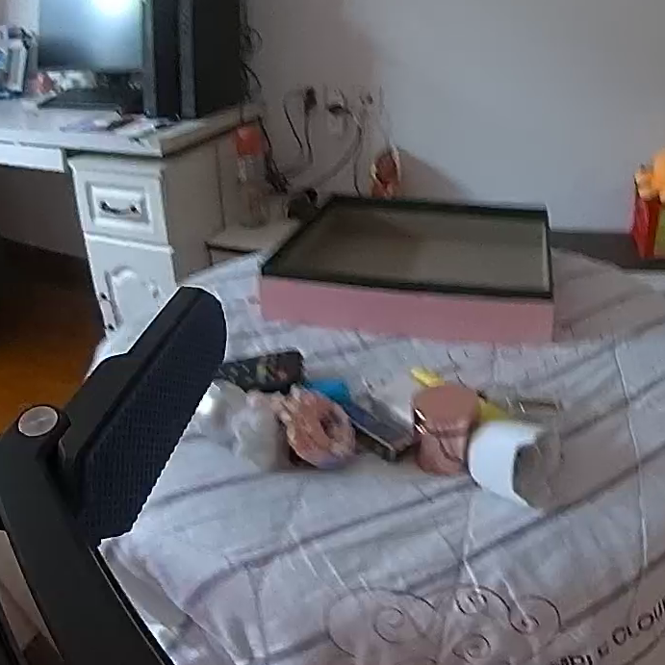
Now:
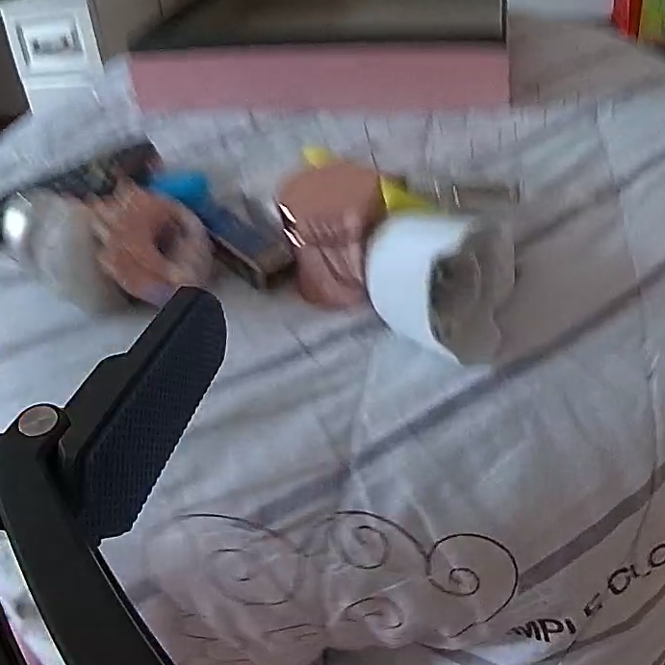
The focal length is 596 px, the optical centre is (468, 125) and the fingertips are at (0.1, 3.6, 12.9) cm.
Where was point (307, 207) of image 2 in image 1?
[432, 413]
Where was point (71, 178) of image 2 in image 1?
[238, 372]
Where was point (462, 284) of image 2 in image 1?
[528, 463]
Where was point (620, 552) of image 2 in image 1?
[620, 614]
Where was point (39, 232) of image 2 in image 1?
[228, 410]
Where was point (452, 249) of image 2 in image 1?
[528, 443]
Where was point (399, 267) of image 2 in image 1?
[494, 452]
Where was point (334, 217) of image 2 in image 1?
[451, 421]
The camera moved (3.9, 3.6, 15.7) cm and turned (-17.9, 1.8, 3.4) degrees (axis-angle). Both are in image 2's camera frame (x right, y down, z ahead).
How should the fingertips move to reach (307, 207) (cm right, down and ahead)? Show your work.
Same point in image 1: (432, 413)
Lens distortion: large, but it has little effect on this depth
Without the rotation = (432, 413) rotated by (17.9, -1.8, -3.4) degrees = (428, 210)
Parallax in x = 428 - 307 = 121 px
Pixels from centre = 428 - 468 = -40 px
Depth = (focal length * move right - pixels from centre * move ahead) / parallax = (596 * 3.9 - (-40) * 15.7) / 121 = (2324.4 - (-628)) / 121 = 2952.4 / 121 = 24.4 cm
Right of the camera: about -6.8 cm
Down from the camera: about 3.5 cm
Offset = (right, down, depth) - fingertips = (-6.8, 3.5, 24.4) - (0.1, 3.6, 12.9) = (-6.9, -0.1, 11.5) cm
Between the fingers? no
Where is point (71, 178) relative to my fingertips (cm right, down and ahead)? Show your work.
Same point in image 1: (238, 372)
Lens distortion: too large to triangulate
Estimated depth: about 27.4 cm
Right of the camera: about -21.8 cm
Down from the camera: about 2.9 cm
Offset = (right, down, depth) - fingertips = (-21.8, 2.9, 27.4) - (0.1, 3.6, 12.9) = (-21.9, -0.7, 14.5) cm
Between the fingers? no
